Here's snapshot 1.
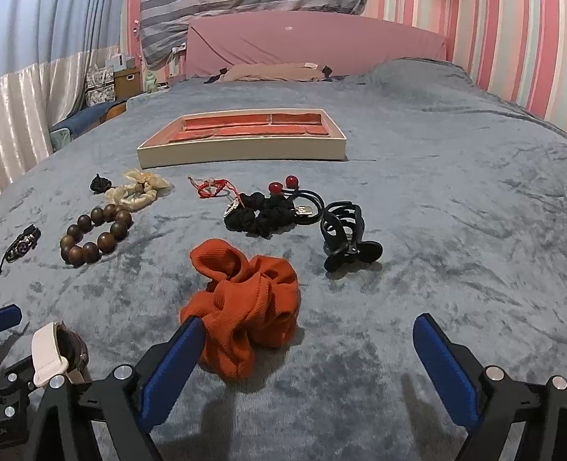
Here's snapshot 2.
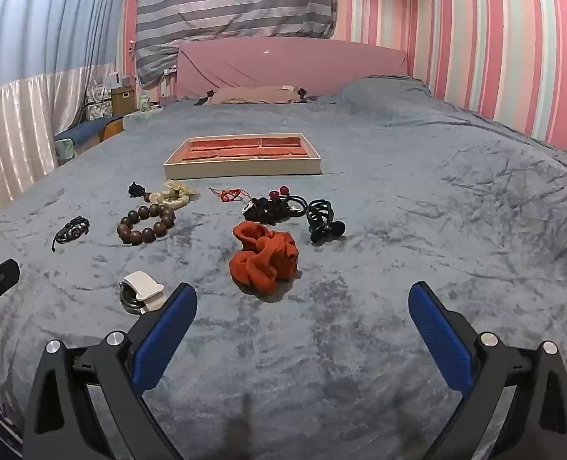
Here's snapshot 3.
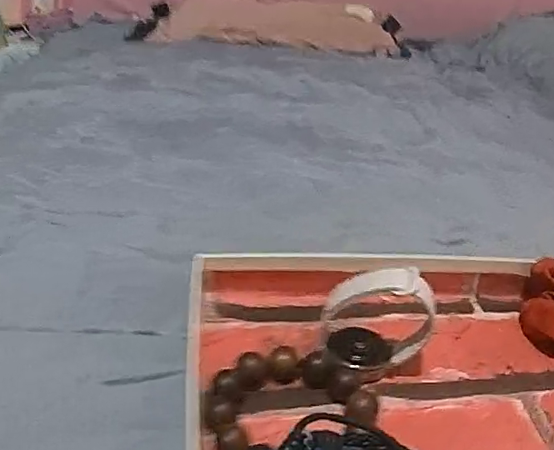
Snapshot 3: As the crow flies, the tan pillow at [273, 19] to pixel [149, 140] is 98.7 cm.
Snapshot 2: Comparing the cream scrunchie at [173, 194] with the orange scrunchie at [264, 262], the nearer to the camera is the orange scrunchie.
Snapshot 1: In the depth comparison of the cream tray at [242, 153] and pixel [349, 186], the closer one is pixel [349, 186].
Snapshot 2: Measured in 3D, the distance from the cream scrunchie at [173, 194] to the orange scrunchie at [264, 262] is 26.2 cm.
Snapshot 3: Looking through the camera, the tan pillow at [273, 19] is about 145.6 cm away.
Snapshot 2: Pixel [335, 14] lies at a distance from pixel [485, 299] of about 231.0 cm.
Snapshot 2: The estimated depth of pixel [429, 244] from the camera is 32.7 cm.
